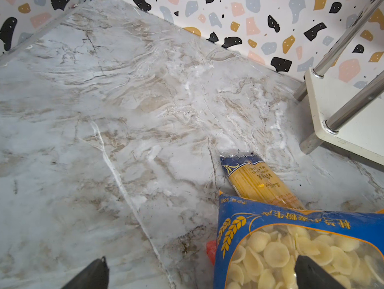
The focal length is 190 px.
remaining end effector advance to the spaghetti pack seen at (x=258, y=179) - 0.164m
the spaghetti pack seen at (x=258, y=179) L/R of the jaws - Right
